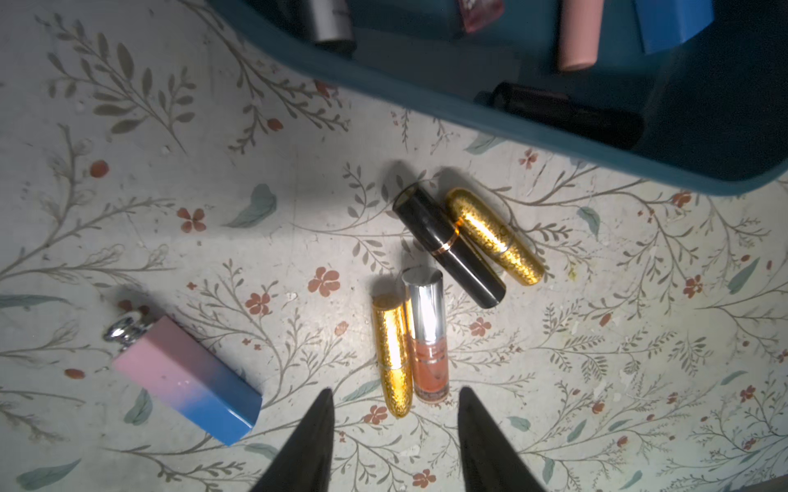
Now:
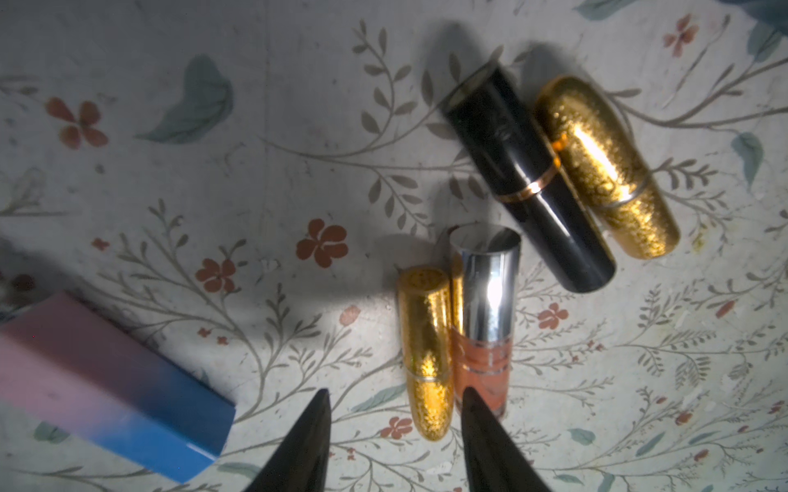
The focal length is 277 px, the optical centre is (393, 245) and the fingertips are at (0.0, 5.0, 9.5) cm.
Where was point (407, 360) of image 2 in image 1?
[379, 357]
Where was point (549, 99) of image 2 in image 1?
[450, 199]
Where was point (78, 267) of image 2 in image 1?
[176, 300]
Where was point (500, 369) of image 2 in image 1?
[439, 359]
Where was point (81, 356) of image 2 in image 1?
[179, 353]
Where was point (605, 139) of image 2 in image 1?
[481, 220]
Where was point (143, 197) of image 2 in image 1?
[220, 258]
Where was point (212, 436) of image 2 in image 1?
[250, 414]
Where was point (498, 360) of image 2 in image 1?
[437, 352]
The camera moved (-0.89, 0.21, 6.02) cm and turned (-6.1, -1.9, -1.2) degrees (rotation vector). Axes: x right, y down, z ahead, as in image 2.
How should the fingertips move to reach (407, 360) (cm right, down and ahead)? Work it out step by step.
In image 1: (379, 357)
Lens distortion: small, but non-square pixels can throw off triangulation
Depth ≈ 9.6 cm
Right of the camera ≈ 0.5 cm
Down from the camera ≈ 3.7 cm
Offset = (right, down, depth) − fingertips = (0.5, 3.7, 9.6) − (0.0, 5.0, 9.5) = (0.5, -1.3, 0.1) cm
Between the fingers? maybe
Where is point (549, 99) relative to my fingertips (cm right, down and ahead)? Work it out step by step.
In image 1: (450, 199)
Lens distortion: small
Without the rotation = (450, 199) rotated by (6.1, 1.9, 1.2) degrees = (462, 169)
Parallax in x = 462 − 549 = -87 px
Pixels from centre = 462 − 393 = 69 px
Depth = (focal length × move right − pixels from centre × move ahead) ÷ parallax = (277 × (-0.89) − 69 × 6.02) ÷ (-87) = (-246.53 − 415.38) ÷ (-87) = -661.91 ÷ (-87) = 7.6 cm
Right of the camera ≈ 4.3 cm
Down from the camera ≈ -3.8 cm
Offset = (right, down, depth) − fingertips = (4.3, -3.8, 7.6) − (0.0, 5.0, 9.5) = (4.3, -8.8, -1.9) cm
Between the fingers? no
